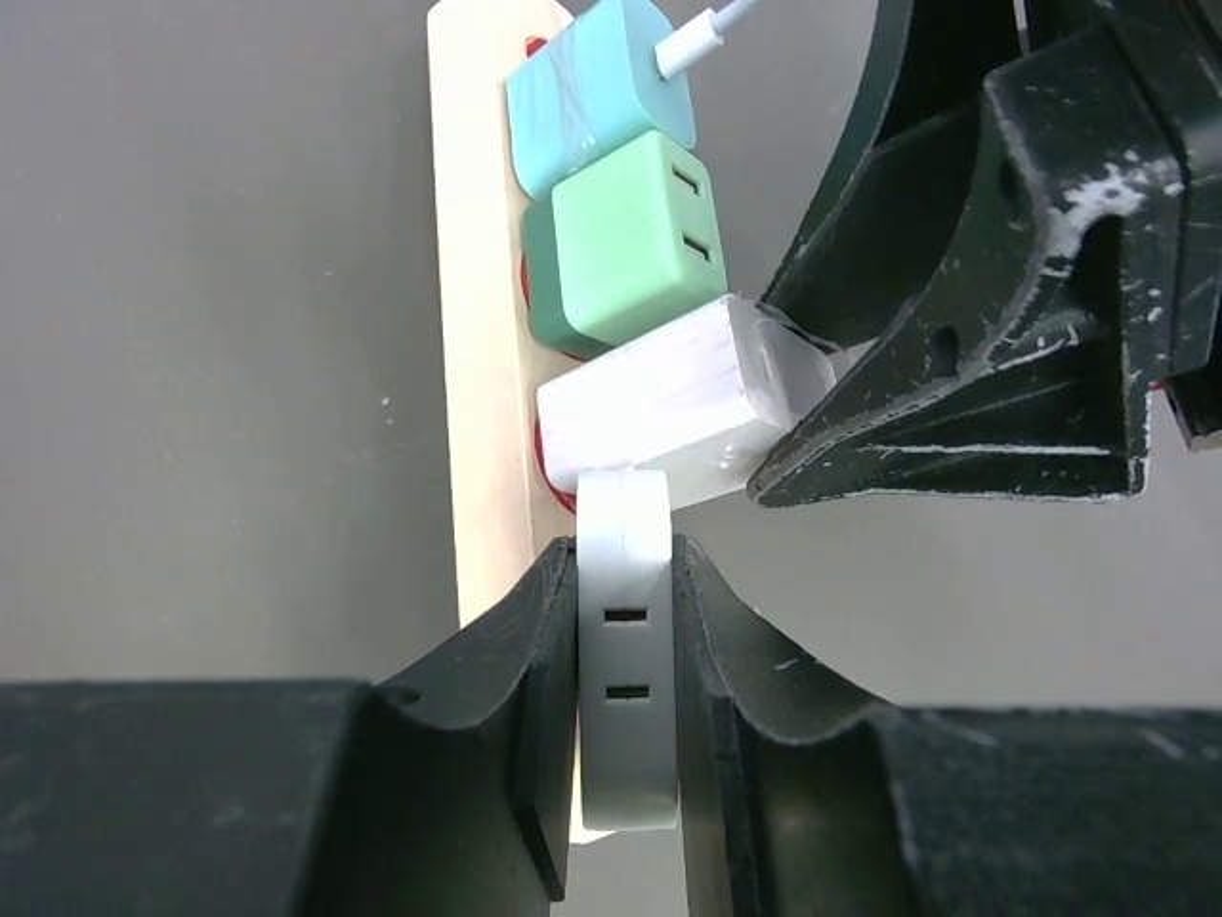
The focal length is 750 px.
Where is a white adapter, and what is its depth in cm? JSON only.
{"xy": [694, 400], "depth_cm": 15.6}
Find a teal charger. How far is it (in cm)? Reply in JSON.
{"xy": [592, 90], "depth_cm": 18.4}
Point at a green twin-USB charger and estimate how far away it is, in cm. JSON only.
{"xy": [621, 243], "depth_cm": 17.2}
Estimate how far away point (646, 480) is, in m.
0.133
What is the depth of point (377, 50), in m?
0.254
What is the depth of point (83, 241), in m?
0.217
